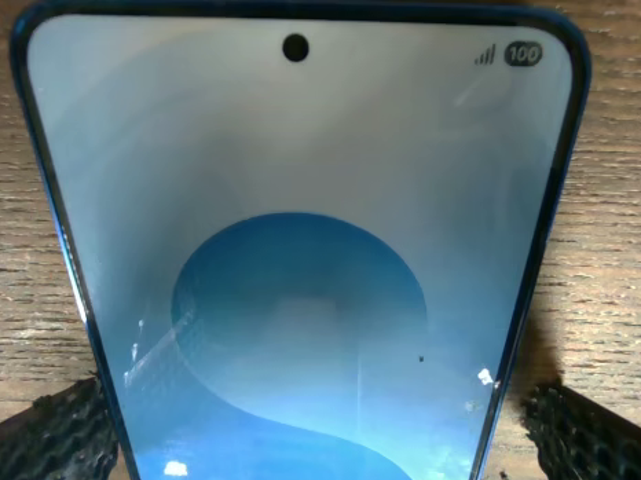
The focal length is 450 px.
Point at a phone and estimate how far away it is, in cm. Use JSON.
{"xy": [303, 153], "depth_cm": 6.3}
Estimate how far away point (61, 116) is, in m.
0.06
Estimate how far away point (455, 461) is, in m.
0.09
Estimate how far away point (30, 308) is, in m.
0.09
